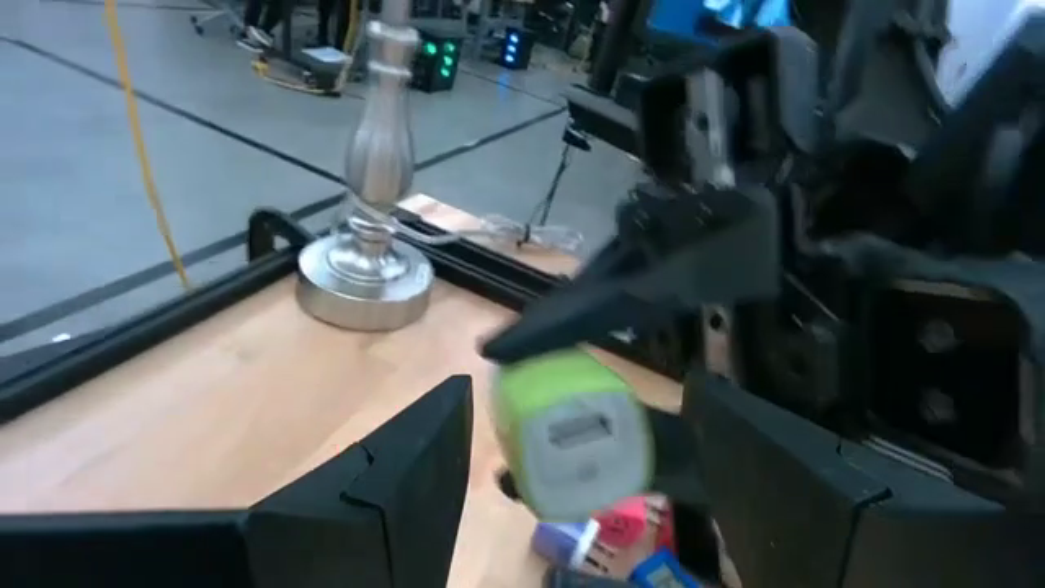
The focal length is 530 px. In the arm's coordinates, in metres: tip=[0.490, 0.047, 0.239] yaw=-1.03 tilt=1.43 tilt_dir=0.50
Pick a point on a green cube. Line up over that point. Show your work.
Green cube: at (570, 428)
Spot straight below the gripper: (575, 392)
Error right in the image ~ -0.001 m
Error up in the image ~ -0.008 m
Image right, in the arm's axes = (cos(yaw), sin(yaw)) = (cos(-1.03), sin(-1.03)) = (0.515, -0.857)
Image up, in the arm's axes = (-sin(yaw), cos(yaw)) = (0.857, 0.515)
Move = error right * image right + error up * image up = -0.001 * (0.515, -0.857) + (-0.008) * (0.857, 0.515) = (-0.007, -0.003) m
New position = tip + move = (0.490, 0.047) + (-0.007, -0.003) = (0.483, 0.044) m
Length of the move = sqrt((-0.007)**2 + (-0.003)**2) = 0.008 m
Lined up already (within 0.02 m)? 0.008 < 0.02, so yes
